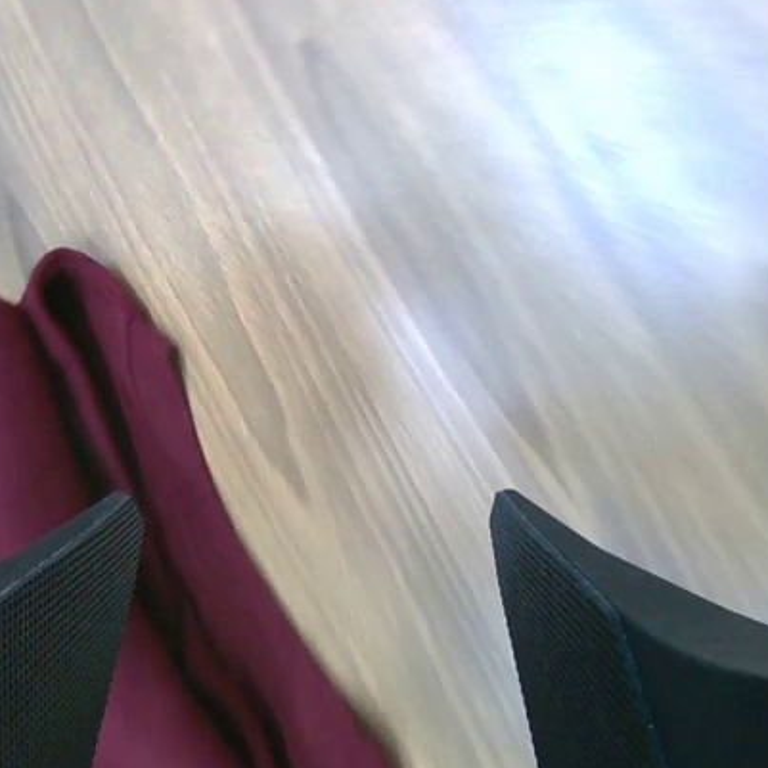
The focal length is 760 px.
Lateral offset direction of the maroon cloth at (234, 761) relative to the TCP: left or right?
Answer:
left
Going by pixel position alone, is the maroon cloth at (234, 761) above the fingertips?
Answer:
no
